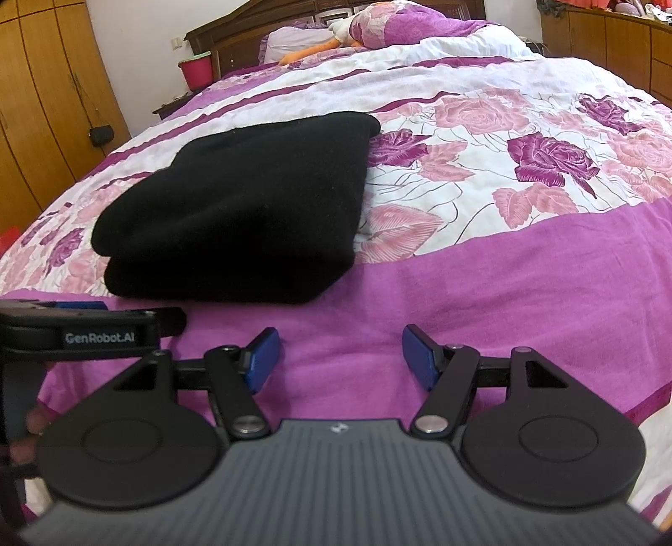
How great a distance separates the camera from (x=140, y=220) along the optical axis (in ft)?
0.56

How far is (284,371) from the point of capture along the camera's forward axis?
147 mm

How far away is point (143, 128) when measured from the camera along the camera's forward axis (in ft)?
7.23

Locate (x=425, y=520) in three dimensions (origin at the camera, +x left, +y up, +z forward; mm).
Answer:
(-12, -38, 33)

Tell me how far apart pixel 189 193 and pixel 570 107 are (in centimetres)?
46.7

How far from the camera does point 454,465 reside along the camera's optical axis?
0.143ft

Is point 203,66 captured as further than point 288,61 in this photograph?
Yes

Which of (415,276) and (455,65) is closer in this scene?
(415,276)

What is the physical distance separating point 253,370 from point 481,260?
0.422ft

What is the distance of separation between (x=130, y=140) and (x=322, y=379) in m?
1.25

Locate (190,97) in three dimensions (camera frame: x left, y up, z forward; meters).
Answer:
(1.009, 1.079, 1.710)

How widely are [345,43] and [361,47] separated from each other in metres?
0.25

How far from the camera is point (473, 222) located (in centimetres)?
17.8

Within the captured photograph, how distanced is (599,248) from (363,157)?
0.563 feet

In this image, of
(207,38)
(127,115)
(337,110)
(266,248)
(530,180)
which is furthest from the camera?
(127,115)

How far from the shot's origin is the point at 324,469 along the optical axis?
0.04m

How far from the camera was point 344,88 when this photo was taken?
469 millimetres

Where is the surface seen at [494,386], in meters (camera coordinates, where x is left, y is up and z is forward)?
(-0.049, -0.041, 0.085)

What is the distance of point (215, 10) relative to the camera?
159.2 centimetres

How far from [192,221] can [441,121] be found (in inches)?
10.55

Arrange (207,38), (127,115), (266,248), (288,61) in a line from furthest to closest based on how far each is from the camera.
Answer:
(127,115) > (207,38) > (288,61) > (266,248)

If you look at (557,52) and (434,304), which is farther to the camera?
(557,52)

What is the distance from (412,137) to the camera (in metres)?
0.29
